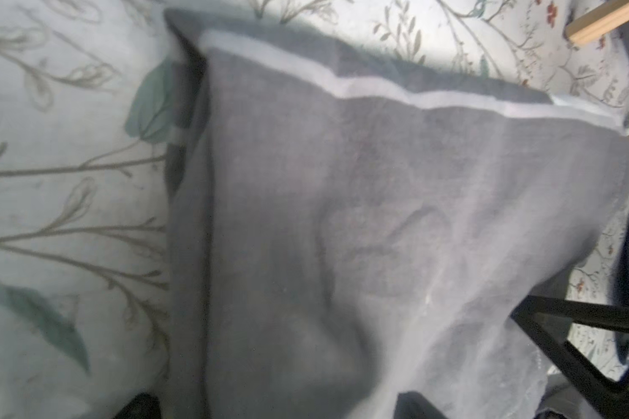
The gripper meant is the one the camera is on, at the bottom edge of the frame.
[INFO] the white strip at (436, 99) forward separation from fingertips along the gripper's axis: 8.6cm.
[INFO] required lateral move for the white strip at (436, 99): Right.
